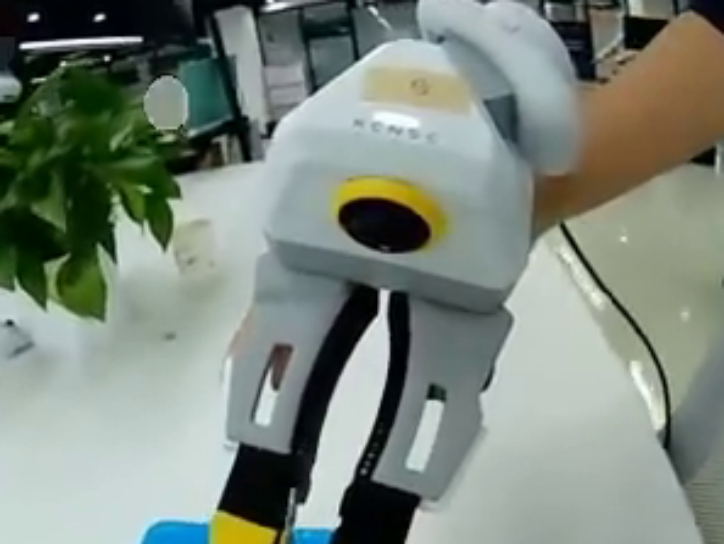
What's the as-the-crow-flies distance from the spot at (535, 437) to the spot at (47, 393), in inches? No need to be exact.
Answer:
20
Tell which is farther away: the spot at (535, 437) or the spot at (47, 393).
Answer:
spot at (47, 393)
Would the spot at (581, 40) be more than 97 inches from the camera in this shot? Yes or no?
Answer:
yes
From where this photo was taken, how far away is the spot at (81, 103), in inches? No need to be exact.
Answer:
20
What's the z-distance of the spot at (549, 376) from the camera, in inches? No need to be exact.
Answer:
17
